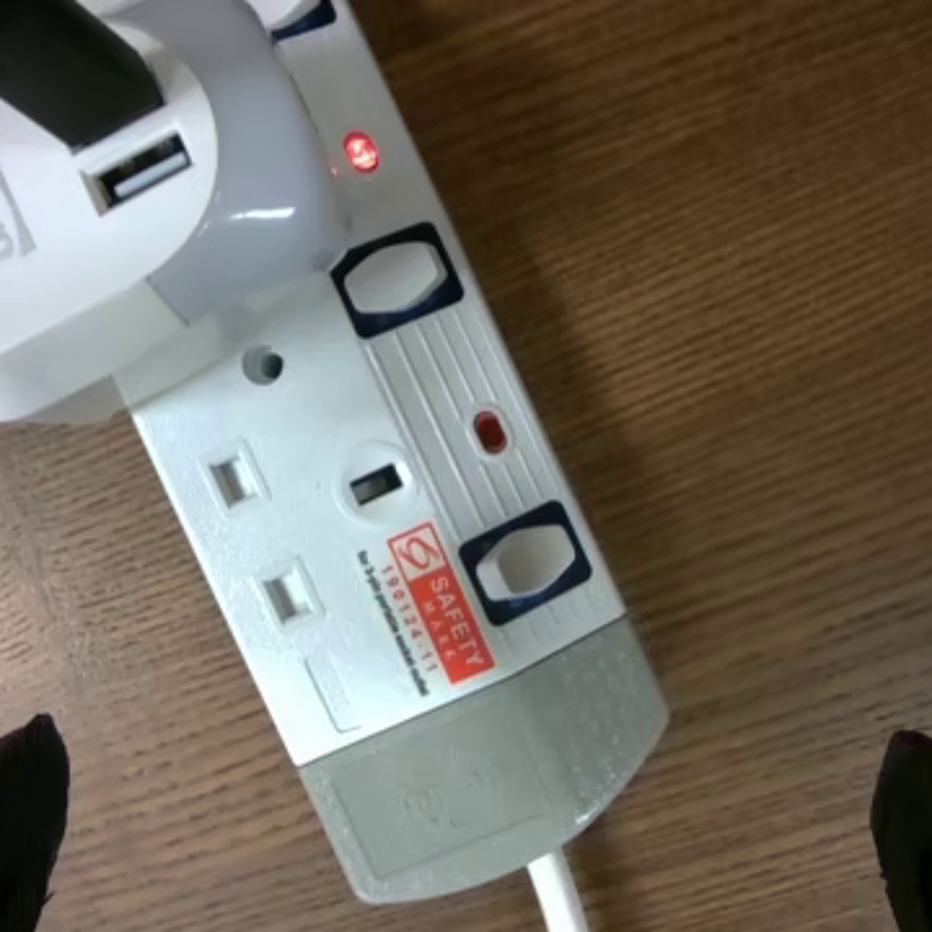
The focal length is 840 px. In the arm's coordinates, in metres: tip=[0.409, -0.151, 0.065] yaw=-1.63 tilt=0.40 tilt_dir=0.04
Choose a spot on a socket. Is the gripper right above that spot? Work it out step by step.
Socket: at (405, 547)
Spot straight below the gripper: (484, 655)
Offset right in the image: about -0.014 m
Offset up in the image: about 0.018 m
Image right, in the arm's axes = (cos(yaw), sin(yaw)) = (cos(-1.63), sin(-1.63)) = (-0.059, -0.998)
Image up, in the arm's axes = (-sin(yaw), cos(yaw)) = (0.998, -0.059)
Move = offset right * image right + offset up * image up = -0.014 * (-0.059, -0.998) + 0.018 * (0.998, -0.059) = (0.019, 0.013) m
New position = tip + move = (0.409, -0.151) + (0.019, 0.013) = (0.428, -0.138) m
Distance to move = sqrt(0.019^2 + 0.013^2) = 0.023 m
Lined up (within 0.02 m)? 0.023 >= 0.02, so no
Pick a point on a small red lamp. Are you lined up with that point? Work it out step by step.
Small red lamp: at (355, 151)
Spot straight below the gripper: (484, 655)
Offset right in the image: about -0.024 m
Offset up in the image: about 0.088 m
Image right, in the arm's axes = (cos(yaw), sin(yaw)) = (cos(-1.63), sin(-1.63)) = (-0.059, -0.998)
Image up, in the arm's axes = (-sin(yaw), cos(yaw)) = (0.998, -0.059)
Move = offset right * image right + offset up * image up = -0.024 * (-0.059, -0.998) + 0.088 * (0.998, -0.059) = (0.089, 0.019) m
New position = tip + move = (0.409, -0.151) + (0.089, 0.019) = (0.498, -0.132) m
Distance to move = sqrt(0.089^2 + 0.019^2) = 0.091 m
Lined up (within 0.02 m)? 0.091 >= 0.02, so no
